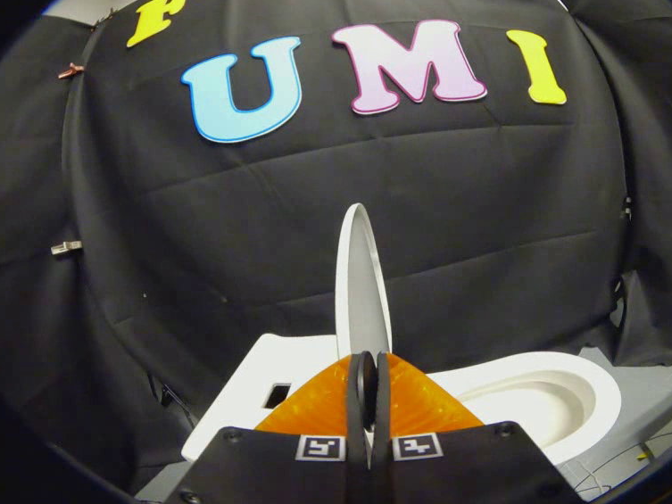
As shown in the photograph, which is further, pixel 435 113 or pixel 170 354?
pixel 170 354

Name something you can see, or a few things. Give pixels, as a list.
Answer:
- toilet bowl [551, 404]

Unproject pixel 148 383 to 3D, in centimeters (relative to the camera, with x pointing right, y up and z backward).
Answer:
(-74.1, -58.3, -84.6)

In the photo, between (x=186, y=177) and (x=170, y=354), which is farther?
(x=170, y=354)

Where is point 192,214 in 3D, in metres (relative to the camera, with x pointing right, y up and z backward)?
(-0.365, 0.103, -0.672)

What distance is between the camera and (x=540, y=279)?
28.12 inches

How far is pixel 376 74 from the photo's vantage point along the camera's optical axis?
1.938 ft

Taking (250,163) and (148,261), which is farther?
(148,261)

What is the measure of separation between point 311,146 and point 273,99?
175 millimetres

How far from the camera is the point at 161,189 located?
0.655 m

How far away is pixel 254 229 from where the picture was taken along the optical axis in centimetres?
68.2

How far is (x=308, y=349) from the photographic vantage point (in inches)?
19.18

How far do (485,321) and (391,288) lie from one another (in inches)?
12.46

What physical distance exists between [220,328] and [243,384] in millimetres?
424

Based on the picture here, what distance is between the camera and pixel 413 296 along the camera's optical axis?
2.368 feet

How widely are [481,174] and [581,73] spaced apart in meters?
0.651

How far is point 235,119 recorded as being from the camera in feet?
2.022

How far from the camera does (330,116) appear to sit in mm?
621
